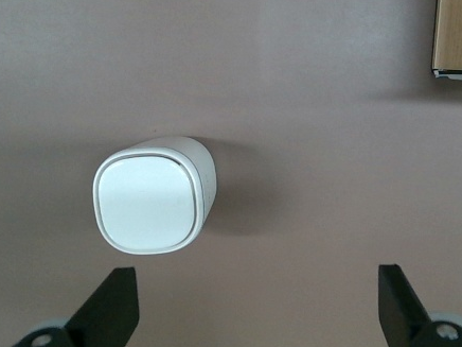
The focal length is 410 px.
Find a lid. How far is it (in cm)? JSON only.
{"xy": [147, 211], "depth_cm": 48.8}
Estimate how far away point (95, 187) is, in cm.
48.7
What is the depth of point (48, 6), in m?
0.59
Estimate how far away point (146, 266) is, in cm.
64.2
